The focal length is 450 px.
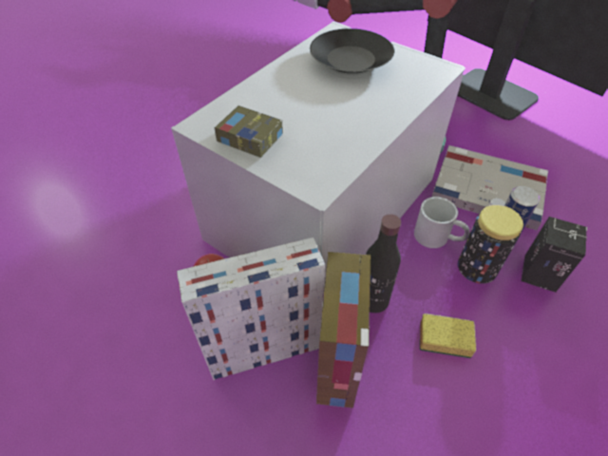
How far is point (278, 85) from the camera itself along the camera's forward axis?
0.825 m

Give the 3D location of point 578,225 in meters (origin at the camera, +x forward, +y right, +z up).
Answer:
(0.830, 0.504, 0.004)

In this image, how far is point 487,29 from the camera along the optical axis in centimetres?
122.1

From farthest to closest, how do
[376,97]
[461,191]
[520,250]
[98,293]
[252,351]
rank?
[461,191] > [520,250] > [98,293] > [376,97] > [252,351]

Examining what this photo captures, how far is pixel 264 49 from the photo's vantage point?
148.1cm

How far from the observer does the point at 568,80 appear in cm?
113.2

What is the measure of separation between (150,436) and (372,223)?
522 mm

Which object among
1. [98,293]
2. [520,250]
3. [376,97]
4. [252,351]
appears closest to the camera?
[252,351]

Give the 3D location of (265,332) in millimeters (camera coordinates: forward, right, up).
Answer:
(702, -60, -163)

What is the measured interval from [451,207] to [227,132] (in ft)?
1.624

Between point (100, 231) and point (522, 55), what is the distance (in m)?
1.137

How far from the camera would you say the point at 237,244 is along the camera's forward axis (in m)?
0.872

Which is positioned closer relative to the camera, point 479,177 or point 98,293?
point 98,293

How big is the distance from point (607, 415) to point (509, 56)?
88.3 centimetres

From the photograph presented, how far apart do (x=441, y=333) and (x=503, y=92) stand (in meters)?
0.843

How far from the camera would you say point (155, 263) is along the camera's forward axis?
92.8 centimetres

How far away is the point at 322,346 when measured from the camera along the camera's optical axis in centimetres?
57.8

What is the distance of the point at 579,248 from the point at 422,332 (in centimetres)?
31.4

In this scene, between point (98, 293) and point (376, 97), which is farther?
point (98, 293)

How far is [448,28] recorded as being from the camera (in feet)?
4.286

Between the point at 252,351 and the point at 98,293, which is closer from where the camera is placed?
the point at 252,351

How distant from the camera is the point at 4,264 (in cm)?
92.7

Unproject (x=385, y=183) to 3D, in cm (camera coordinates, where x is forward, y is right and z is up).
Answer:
(79.6, 14.3, 7.8)
